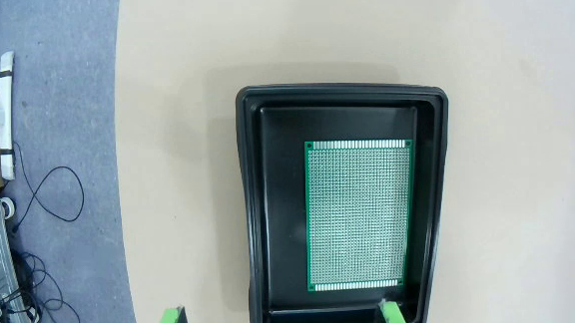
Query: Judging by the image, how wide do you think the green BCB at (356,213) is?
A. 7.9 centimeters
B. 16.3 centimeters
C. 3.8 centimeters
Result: A
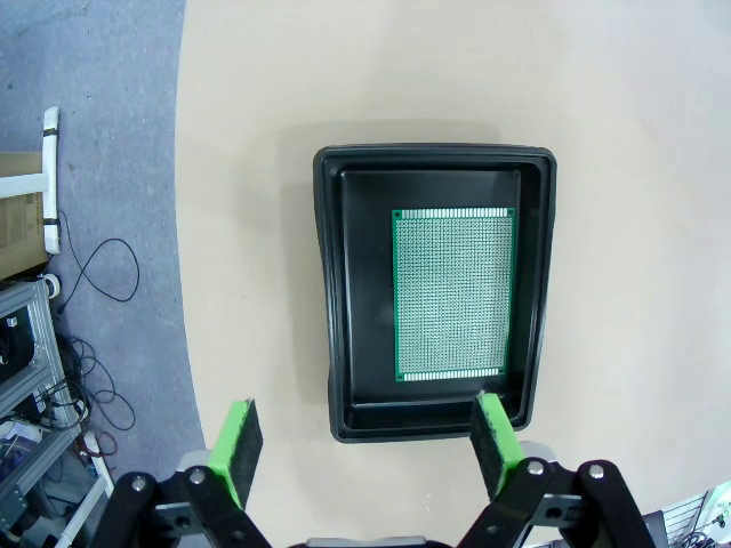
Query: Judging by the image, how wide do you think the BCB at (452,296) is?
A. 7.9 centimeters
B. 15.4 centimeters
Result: A
